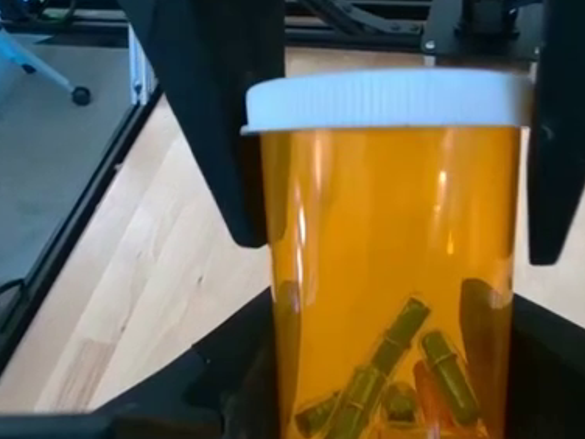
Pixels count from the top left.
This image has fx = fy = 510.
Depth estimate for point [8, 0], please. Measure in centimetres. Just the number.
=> 68.1
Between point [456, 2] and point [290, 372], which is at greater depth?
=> point [456, 2]
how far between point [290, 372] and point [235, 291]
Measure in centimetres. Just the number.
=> 35.6
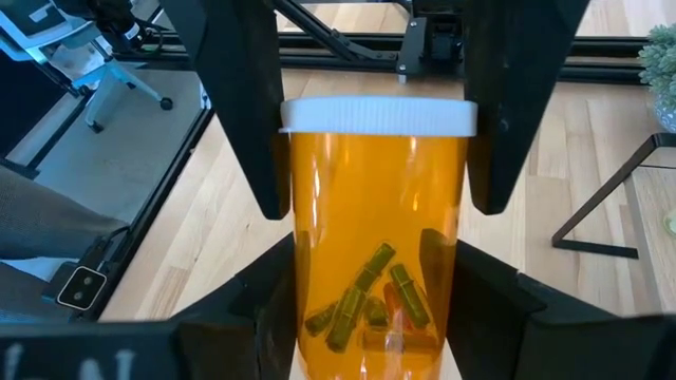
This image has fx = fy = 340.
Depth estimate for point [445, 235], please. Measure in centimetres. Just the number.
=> 7.4
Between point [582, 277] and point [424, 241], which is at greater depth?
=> point [582, 277]
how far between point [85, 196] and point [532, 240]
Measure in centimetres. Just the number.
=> 184.0
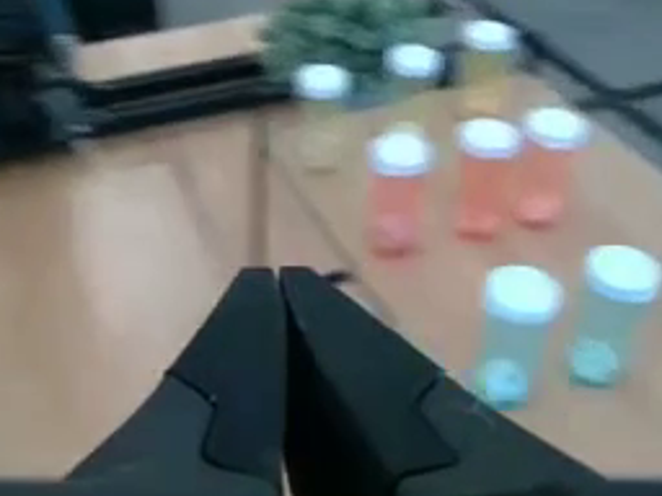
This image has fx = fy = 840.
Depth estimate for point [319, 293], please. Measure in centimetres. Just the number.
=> 9.6
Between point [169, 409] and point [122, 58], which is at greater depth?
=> point [122, 58]
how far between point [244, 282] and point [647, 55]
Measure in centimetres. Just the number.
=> 275.0
